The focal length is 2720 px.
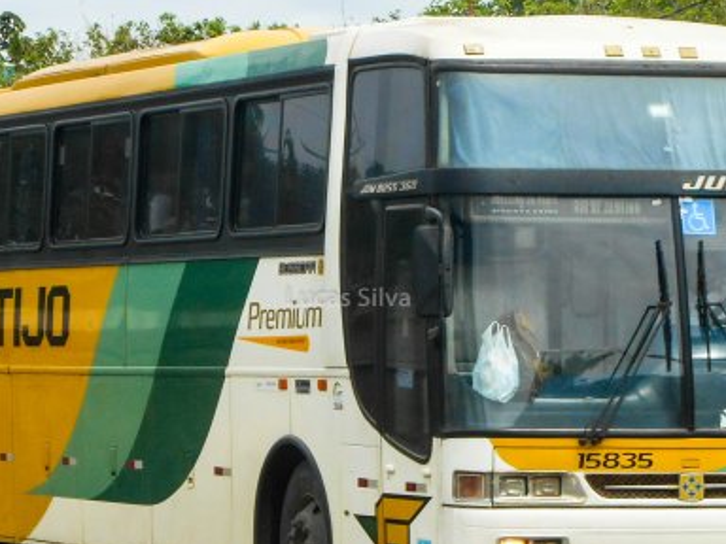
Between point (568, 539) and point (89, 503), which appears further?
point (89, 503)

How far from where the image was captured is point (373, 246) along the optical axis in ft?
49.4

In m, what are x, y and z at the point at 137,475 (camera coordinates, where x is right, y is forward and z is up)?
(-1.50, 18.07, -1.35)

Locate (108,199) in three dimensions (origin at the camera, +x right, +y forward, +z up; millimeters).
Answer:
(-1742, 18621, 499)

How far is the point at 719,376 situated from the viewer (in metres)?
14.5

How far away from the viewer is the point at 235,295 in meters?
16.7

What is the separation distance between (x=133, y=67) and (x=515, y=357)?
5506mm

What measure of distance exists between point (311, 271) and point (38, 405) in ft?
14.9

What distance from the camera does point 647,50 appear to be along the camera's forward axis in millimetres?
15115

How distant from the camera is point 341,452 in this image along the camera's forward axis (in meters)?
15.3

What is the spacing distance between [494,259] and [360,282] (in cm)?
106

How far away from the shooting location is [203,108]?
17.4m

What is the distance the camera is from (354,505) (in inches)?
594

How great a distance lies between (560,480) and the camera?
1414 centimetres

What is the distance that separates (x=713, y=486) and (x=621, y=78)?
2343 mm

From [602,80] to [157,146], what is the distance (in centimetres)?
403

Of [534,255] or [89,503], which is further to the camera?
[89,503]

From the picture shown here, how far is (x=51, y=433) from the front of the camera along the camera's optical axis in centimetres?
1943

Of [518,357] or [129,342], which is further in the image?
[129,342]

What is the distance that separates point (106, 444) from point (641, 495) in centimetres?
534

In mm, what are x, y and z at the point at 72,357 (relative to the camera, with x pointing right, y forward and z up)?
(-2038, 19078, -604)
